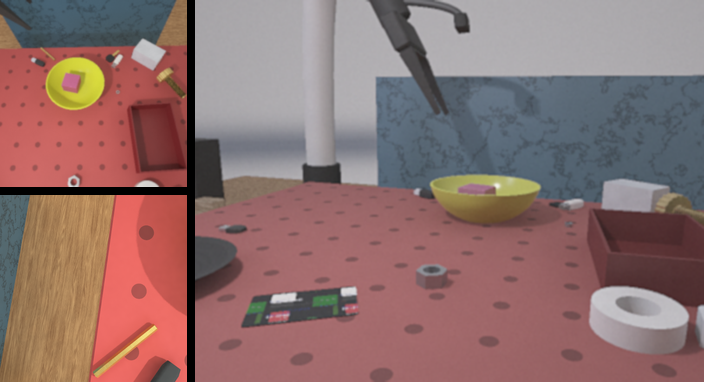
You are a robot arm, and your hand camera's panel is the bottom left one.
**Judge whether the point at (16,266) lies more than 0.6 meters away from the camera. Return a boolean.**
true

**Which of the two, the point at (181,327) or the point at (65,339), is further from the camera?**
That's the point at (65,339).

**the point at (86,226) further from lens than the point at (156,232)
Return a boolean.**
true

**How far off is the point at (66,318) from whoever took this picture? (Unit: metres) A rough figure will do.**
Maybe 1.2 meters.

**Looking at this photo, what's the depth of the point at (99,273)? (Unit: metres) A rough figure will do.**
Roughly 1.2 meters from the viewpoint.

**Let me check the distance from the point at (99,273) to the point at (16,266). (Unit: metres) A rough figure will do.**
~0.3 meters

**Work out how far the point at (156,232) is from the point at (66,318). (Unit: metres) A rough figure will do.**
About 0.9 meters.

